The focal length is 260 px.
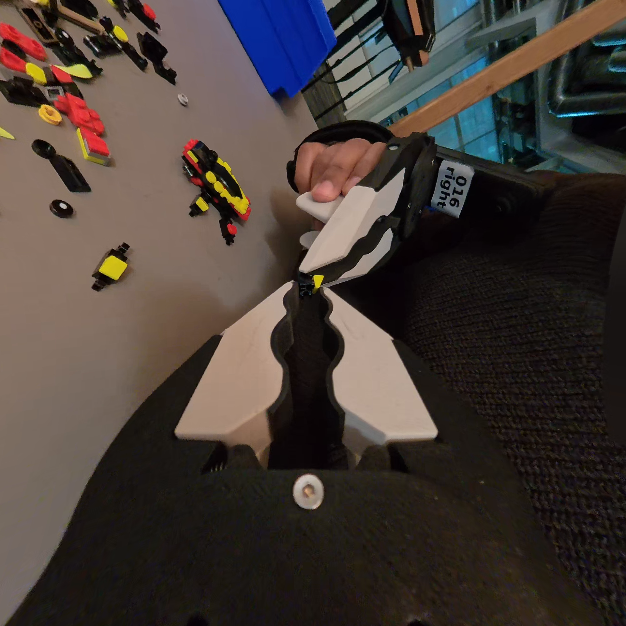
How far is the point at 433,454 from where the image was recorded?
6.0cm

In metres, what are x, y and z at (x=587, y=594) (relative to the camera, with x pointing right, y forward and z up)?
(0.106, 0.101, -0.108)

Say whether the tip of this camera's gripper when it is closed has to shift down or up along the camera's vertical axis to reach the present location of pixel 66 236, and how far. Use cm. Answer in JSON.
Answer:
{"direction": "up", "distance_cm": 2.2}

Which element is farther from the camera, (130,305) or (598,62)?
(598,62)

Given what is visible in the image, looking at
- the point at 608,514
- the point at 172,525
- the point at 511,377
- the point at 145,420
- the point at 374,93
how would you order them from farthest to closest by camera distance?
the point at 374,93
the point at 511,377
the point at 608,514
the point at 145,420
the point at 172,525

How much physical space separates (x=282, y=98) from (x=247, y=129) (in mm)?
201

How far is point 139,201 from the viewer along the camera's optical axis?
0.162 metres

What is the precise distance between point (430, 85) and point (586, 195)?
5.725 metres

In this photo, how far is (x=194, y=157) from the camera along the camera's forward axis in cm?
19.0

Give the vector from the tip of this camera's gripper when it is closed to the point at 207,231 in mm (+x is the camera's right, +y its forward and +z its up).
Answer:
(-82, 52, 49)

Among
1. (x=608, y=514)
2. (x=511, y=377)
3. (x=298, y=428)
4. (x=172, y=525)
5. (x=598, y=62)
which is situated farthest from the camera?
(x=598, y=62)

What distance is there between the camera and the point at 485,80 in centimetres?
207.8

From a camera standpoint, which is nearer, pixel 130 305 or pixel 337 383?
pixel 337 383

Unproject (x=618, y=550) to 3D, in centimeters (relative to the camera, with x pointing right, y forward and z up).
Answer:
(11.8, 10.1, -9.2)

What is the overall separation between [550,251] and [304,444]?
0.221 meters

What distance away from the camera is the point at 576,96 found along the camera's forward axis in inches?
105.02

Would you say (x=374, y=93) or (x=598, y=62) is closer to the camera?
(x=598, y=62)

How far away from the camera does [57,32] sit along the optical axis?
0.473ft

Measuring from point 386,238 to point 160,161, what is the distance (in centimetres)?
17.3

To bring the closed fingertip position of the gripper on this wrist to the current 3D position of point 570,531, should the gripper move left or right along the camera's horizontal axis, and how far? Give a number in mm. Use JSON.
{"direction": "right", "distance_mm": 106}

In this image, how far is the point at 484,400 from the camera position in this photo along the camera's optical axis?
0.147 meters

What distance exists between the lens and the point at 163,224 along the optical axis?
17.2 centimetres

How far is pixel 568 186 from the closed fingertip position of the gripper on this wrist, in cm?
22.0

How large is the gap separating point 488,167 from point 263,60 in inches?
14.24

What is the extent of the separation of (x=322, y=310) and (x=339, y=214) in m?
0.063

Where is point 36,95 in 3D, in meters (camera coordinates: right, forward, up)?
(-0.132, 0.125, 0.104)

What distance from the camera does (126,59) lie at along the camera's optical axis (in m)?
0.183
